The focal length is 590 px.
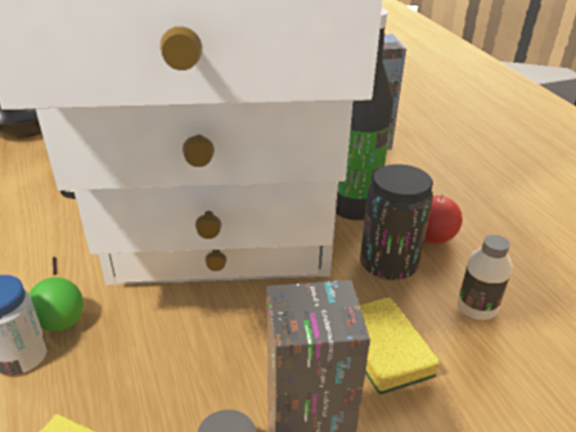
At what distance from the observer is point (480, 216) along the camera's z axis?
0.94 meters

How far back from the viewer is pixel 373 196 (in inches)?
29.83

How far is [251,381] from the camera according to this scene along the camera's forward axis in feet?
2.18

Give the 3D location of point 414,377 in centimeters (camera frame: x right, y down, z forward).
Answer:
(14.2, 18.1, 65.6)

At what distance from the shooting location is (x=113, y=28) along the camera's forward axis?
1.317 ft

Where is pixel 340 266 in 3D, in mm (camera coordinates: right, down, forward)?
(73, 72, 832)

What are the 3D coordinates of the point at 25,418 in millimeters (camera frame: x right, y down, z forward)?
(-283, 218, 616)

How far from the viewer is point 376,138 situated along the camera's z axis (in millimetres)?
845

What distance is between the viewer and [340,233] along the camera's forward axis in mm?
896

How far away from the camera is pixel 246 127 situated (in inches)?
20.69

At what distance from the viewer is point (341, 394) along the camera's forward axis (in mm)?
486

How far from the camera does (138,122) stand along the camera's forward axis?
1.686ft
